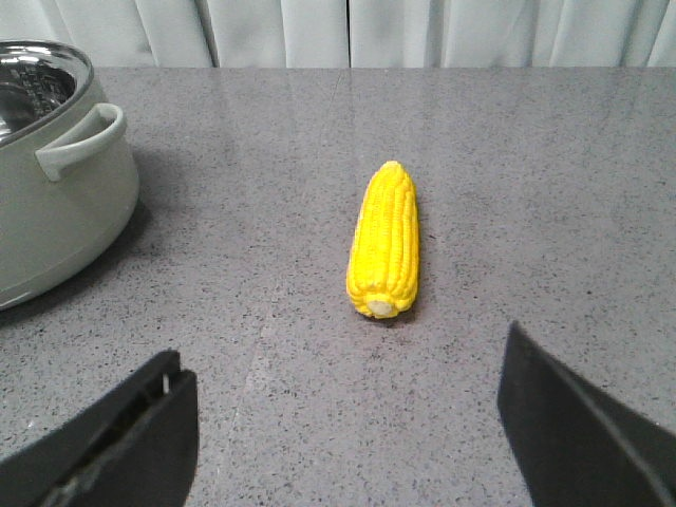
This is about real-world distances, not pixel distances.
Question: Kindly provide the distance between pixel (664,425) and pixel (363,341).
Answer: Around 0.187 meters.

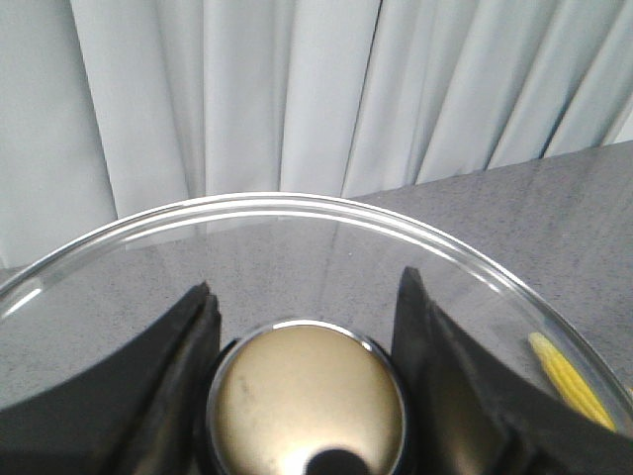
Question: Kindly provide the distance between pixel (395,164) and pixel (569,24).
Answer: Around 0.284 meters.

